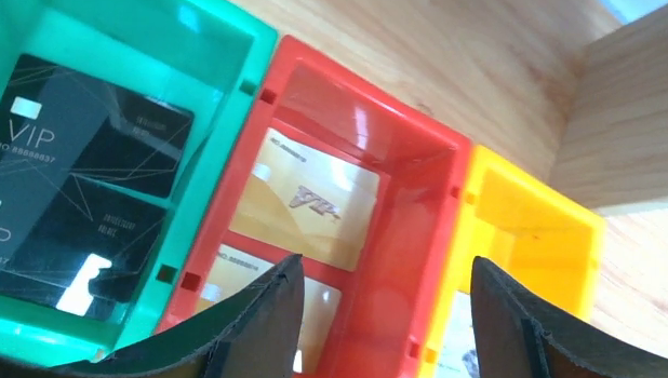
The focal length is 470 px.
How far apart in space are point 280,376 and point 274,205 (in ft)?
0.592

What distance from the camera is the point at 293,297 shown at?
12.9cm

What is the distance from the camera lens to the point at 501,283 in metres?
0.112

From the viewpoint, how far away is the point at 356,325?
27.6 cm

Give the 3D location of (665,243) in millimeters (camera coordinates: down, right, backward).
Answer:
(56, 343, -442)

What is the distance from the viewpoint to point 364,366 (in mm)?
252

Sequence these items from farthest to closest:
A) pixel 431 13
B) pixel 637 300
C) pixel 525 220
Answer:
pixel 637 300 > pixel 431 13 > pixel 525 220

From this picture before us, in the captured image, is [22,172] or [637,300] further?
[637,300]

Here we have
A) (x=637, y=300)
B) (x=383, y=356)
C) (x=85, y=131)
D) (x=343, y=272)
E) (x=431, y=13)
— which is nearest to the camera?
(x=383, y=356)

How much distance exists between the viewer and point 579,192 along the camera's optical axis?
0.351 m

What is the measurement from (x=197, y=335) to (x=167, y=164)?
20.4 cm

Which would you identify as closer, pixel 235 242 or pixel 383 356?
pixel 383 356

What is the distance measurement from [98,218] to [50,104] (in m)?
0.063

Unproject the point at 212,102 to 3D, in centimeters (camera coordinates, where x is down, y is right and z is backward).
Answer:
(-5.1, -7.1, -29.1)

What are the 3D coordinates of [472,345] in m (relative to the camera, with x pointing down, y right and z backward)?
(0.113, 0.100, -0.324)

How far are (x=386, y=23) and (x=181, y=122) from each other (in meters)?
0.170

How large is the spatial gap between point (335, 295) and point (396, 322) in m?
0.059

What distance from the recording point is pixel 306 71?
23.8cm

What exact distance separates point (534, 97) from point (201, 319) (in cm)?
38.5

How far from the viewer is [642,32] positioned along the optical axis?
0.378 m

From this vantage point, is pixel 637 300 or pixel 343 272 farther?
pixel 637 300

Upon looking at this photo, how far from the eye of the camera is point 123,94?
27.3cm

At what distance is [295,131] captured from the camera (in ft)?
1.000
